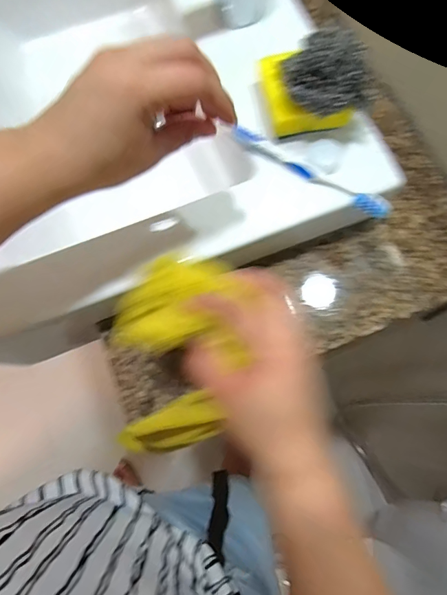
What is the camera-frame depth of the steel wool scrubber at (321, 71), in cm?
33.9
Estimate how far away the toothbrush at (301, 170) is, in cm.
37.9
